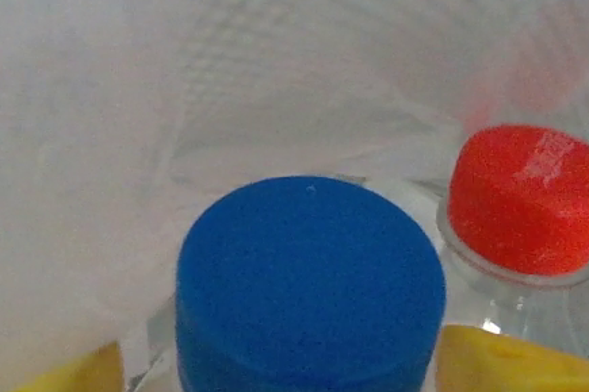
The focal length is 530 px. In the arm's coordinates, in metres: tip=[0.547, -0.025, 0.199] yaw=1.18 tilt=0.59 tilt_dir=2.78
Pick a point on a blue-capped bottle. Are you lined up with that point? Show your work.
Blue-capped bottle: at (308, 311)
Going straight down, the gripper lands at: (281, 355)
Error right in the image ≈ 0.004 m
Error up in the image ≈ 0.010 m
Image right, in the arm's axes = (cos(yaw), sin(yaw)) = (cos(1.18), sin(1.18)) = (0.381, 0.925)
Image up, in the arm's axes = (-sin(yaw), cos(yaw)) = (-0.925, 0.381)
Move = error right × image right + error up × image up = 0.004 × (0.381, 0.925) + 0.010 × (-0.925, 0.381) = (-0.008, 0.008) m
New position = tip + move = (0.547, -0.025) + (-0.008, 0.008) = (0.539, -0.017) m
Distance to move = √((-0.008)² + 0.008²) = 0.011 m
Lined up (within 0.02 m)? 0.011 < 0.02, so yes
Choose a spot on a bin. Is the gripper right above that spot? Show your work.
Bin: at (42, 100)
Going straight down, the gripper lands at: (281, 355)
Error right in the image ≈ -0.130 m
Error up in the image ≈ 0.095 m
Image right, in the arm's axes = (cos(yaw), sin(yaw)) = (cos(1.18), sin(1.18)) = (0.381, 0.925)
Image up, in the arm's axes = (-sin(yaw), cos(yaw)) = (-0.925, 0.381)
Move = error right × image right + error up × image up = -0.130 × (0.381, 0.925) + 0.095 × (-0.925, 0.381) = (-0.137, -0.084) m
New position = tip + move = (0.547, -0.025) + (-0.137, -0.084) = (0.410, -0.109) m
Distance to move = √((-0.137)² + (-0.084)²) = 0.161 m
Lined up (within 0.02 m)? 0.161 ≥ 0.02, so no
